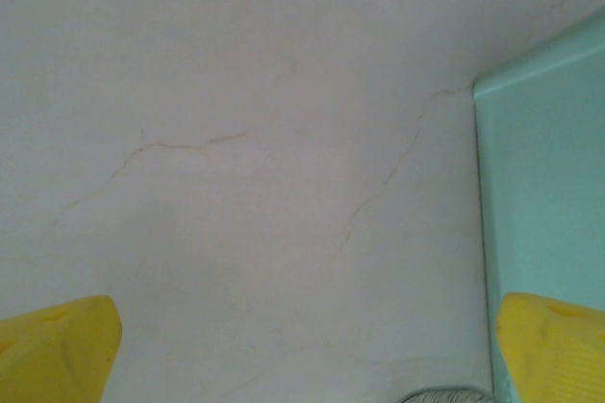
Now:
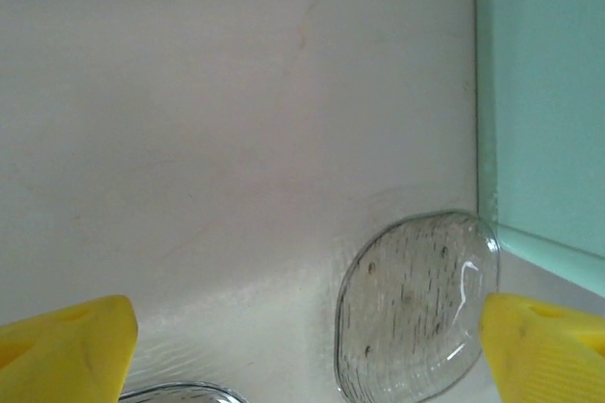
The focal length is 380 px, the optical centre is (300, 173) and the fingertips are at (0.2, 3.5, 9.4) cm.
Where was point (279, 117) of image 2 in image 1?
[326, 290]
